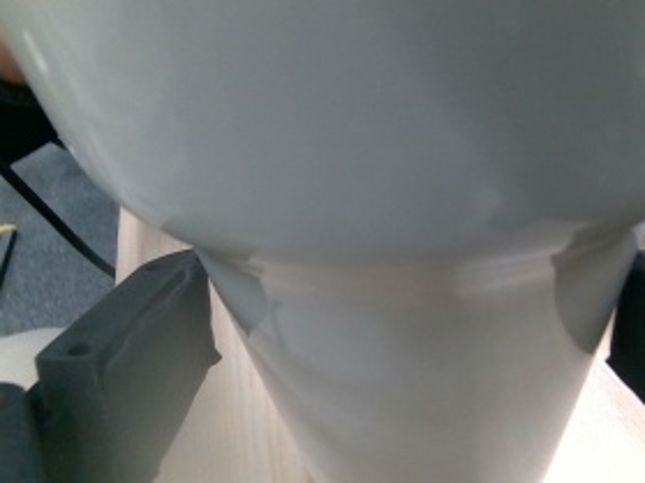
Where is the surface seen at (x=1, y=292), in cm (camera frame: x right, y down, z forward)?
(-86.7, 13.8, 143.1)

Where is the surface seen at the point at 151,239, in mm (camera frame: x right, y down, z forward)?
(-92, -1, 282)

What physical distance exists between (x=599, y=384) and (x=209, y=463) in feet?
0.476

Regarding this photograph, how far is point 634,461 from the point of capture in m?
0.155

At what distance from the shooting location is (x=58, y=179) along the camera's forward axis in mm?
1747

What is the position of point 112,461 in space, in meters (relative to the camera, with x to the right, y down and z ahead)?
(-0.029, 0.030, 0.071)

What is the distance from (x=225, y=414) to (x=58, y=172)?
71.86 inches

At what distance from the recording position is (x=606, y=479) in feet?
0.502

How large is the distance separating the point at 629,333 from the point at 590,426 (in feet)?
0.335

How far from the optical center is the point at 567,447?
0.163 m

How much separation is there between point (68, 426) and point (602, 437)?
6.48 inches

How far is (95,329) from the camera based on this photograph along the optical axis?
74 mm

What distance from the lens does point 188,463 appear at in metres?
0.185

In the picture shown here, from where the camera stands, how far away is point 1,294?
1.426 metres

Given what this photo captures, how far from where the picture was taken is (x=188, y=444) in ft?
0.624

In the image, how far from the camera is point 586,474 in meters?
0.155

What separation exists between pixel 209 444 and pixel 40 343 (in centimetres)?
20.7
